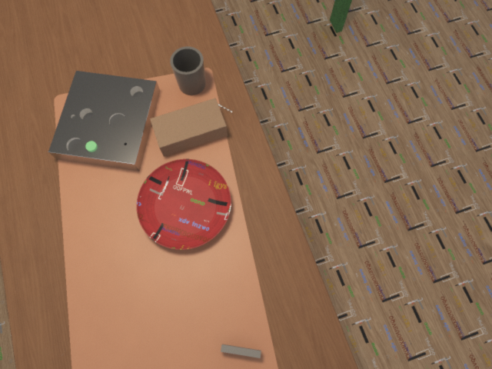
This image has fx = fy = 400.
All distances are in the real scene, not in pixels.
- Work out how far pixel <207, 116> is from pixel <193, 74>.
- 7.9cm.
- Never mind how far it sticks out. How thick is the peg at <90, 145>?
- 1.9cm.
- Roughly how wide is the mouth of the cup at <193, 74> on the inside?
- 5.1cm.
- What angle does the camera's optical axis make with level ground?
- 71 degrees.
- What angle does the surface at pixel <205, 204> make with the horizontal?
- 0 degrees.
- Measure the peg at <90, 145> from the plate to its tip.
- 0.6cm.
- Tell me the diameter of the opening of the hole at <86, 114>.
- 2.4cm.
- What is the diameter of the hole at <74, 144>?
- 2.9cm.
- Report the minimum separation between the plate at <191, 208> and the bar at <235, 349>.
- 15.8cm.
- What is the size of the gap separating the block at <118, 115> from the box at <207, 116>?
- 0.8cm.
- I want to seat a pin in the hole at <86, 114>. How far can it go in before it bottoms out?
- 1.6cm.
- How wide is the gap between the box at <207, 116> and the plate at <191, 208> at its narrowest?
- 2.2cm.
